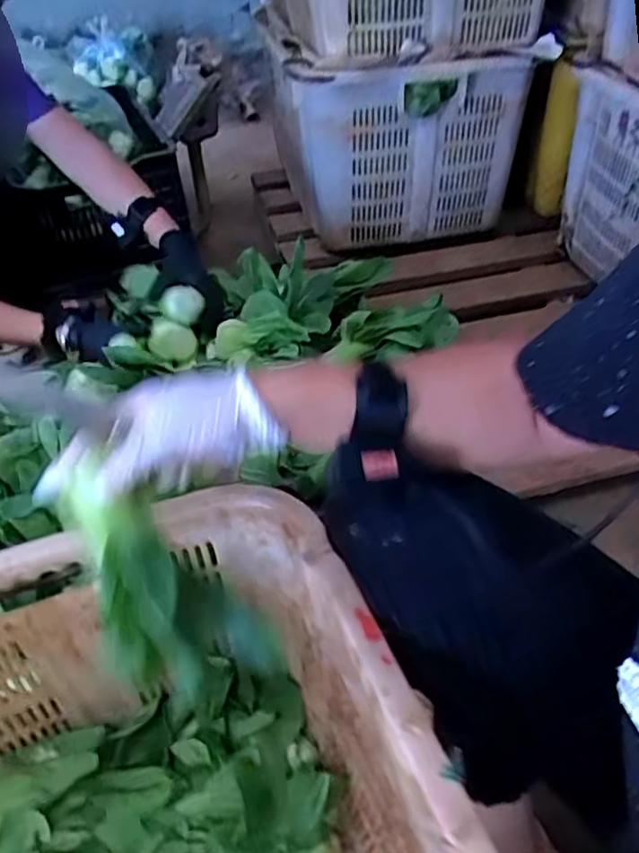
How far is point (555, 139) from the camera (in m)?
1.30
